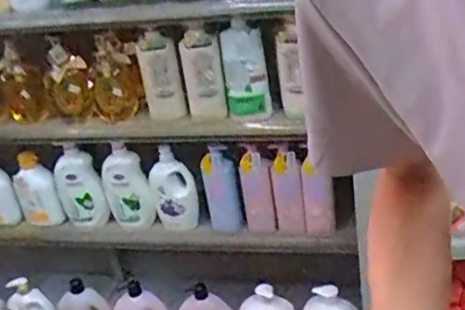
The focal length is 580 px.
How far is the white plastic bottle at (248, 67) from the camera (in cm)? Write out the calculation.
Edges: (237, 16), (252, 118)
Real size ≈ 22.1 cm
Apparent size = sqrt((252 - 237)^2 + (118 - 16)^2) = 103 px
Depth = focal length * real size / apparent size = 580 * 22.1 / 103 = 124.4 cm
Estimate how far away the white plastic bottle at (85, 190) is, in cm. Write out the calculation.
Edges: (65, 142), (92, 227)
Real size ≈ 22.7 cm
Apparent size = sqrt((92 - 65)^2 + (227 - 142)^2) = 89 px
Depth = focal length * real size / apparent size = 580 * 22.7 / 89 = 147.9 cm
